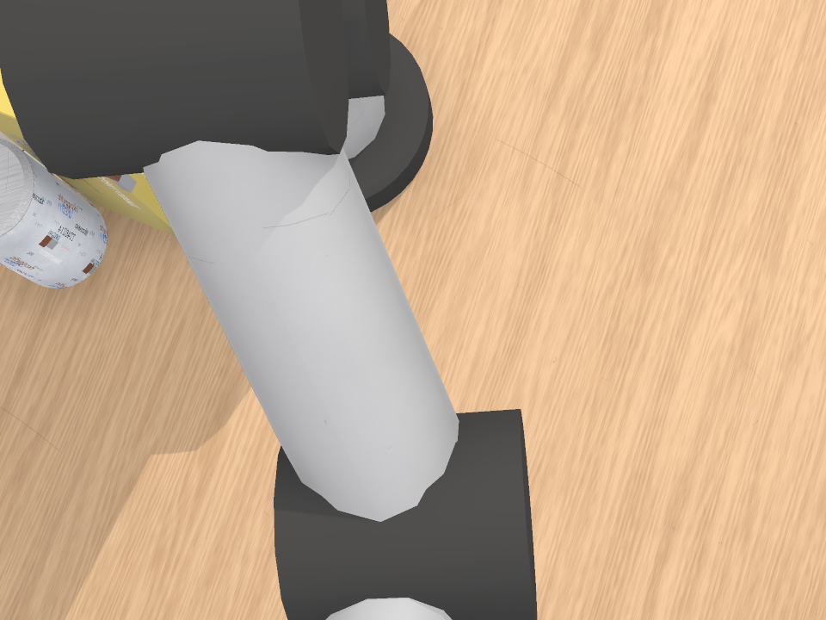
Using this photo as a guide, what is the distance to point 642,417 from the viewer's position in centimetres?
72.4

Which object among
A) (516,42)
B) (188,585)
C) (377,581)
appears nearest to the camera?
(377,581)

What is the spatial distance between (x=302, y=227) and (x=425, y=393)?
0.097m

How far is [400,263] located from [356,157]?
0.247ft

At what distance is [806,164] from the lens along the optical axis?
0.746 m

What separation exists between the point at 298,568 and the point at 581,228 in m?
0.338

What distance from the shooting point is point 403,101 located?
2.472ft

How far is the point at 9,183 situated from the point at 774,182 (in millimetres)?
475

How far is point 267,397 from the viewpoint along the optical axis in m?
0.494

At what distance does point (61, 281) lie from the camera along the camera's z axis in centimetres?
77.3

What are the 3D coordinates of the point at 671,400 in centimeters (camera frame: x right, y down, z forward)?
(16.2, 5.7, 72.4)

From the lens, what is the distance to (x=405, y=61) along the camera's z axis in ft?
2.491

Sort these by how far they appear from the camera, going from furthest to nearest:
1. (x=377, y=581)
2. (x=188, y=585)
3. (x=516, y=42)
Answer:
(x=516, y=42)
(x=188, y=585)
(x=377, y=581)

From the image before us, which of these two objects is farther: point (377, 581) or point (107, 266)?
point (107, 266)

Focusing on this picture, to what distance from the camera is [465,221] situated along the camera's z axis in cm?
76.7

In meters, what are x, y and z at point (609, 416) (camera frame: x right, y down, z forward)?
(0.123, 0.067, 0.727)

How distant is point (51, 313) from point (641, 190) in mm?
406

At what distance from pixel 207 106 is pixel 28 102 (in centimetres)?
6.5

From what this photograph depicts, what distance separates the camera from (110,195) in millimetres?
735

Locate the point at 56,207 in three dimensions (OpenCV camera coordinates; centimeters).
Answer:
(-21.9, -6.3, 71.2)

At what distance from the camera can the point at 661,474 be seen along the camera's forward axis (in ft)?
2.346

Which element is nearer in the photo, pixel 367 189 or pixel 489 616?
pixel 489 616
